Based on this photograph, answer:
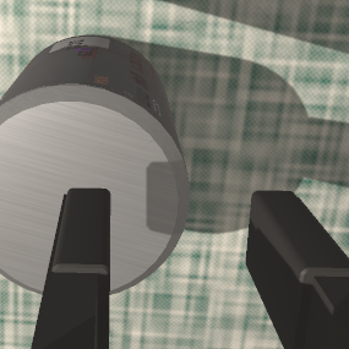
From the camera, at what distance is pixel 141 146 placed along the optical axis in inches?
7.08

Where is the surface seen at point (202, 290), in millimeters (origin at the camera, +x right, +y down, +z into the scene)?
(15, 62, 328)

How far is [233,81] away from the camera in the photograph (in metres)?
0.288

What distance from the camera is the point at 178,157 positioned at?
185 millimetres

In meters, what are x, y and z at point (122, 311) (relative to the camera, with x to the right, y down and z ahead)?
(-0.029, 0.075, 0.329)

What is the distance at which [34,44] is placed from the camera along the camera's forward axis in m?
0.274

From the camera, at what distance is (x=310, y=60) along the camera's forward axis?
287 millimetres

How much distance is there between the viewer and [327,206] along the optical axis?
315 millimetres

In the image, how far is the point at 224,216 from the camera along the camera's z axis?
313mm

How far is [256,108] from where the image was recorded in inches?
11.54

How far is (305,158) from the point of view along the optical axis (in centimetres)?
30.4
